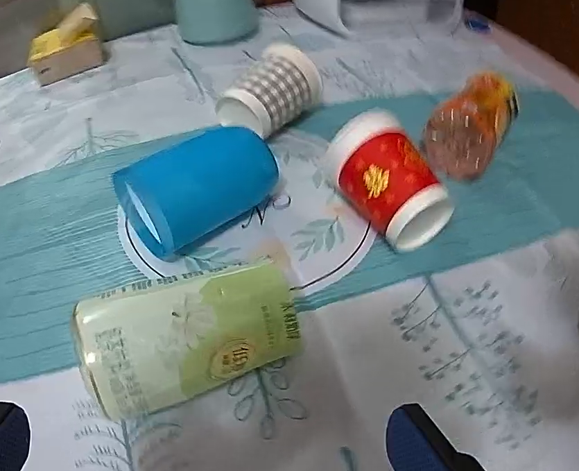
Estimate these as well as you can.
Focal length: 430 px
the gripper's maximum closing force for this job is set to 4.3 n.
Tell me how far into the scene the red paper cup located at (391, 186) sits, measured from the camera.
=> 26.7 centimetres.
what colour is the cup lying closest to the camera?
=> pale green
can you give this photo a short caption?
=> several colourful cups lie on their sides on a floral-patterned tablecloth.
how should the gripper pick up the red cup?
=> grip it gently around the sides so it doesn't get crushed or roll away.
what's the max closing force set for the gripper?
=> 4.3 n
